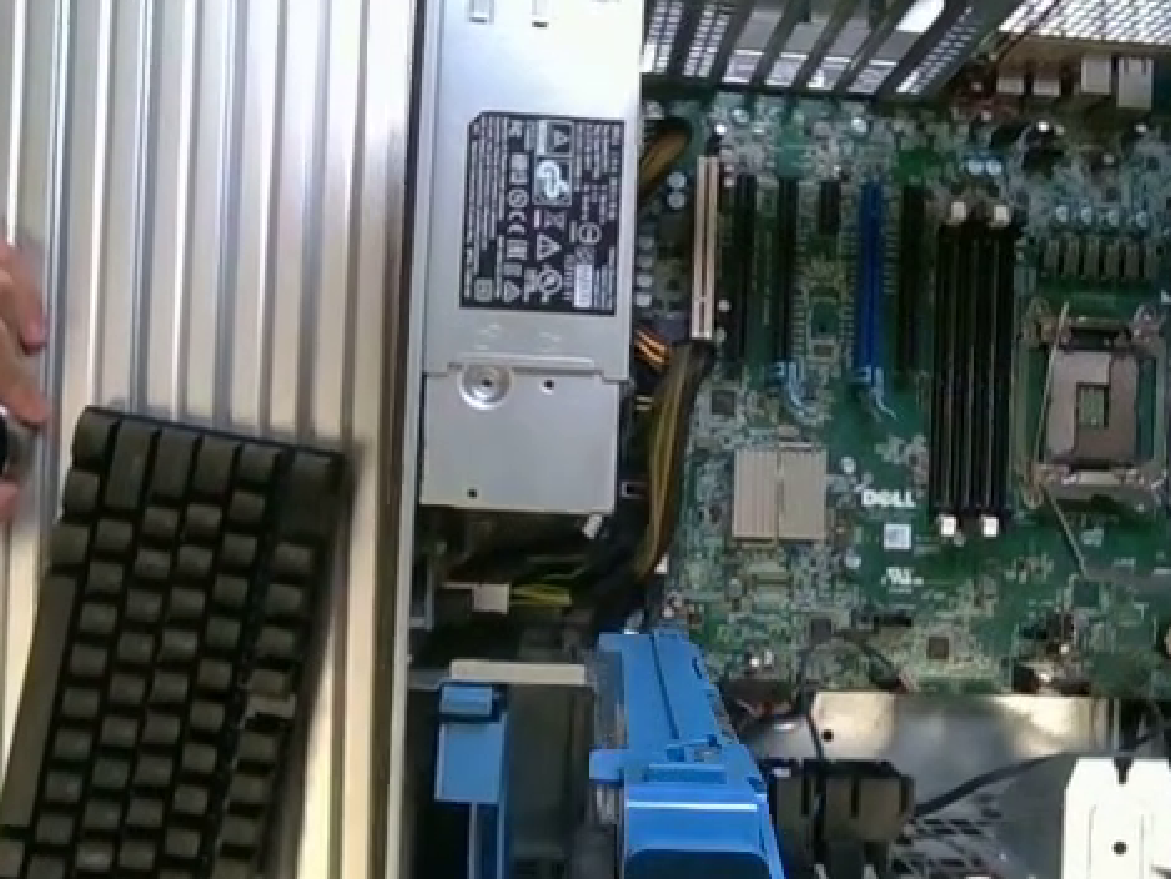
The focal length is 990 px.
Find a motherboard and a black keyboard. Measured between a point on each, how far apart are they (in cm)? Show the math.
Motherboard: pixel (977, 475), depth ≈ 47.8 cm
Black keyboard: pixel (186, 603), depth ≈ 44.3 cm
Difference across the image ≈ 37.5 cm
Depth difference = 47.8 - 44.3 = 3.5 cm
Straight-line distance = sqrt(difference across the image^2 + depth difference^2) = sqrt(37.5^2 + 3.5^2) = 37.7 cm
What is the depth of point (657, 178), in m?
0.414
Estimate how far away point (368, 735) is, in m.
0.478
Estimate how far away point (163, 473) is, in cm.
44.5
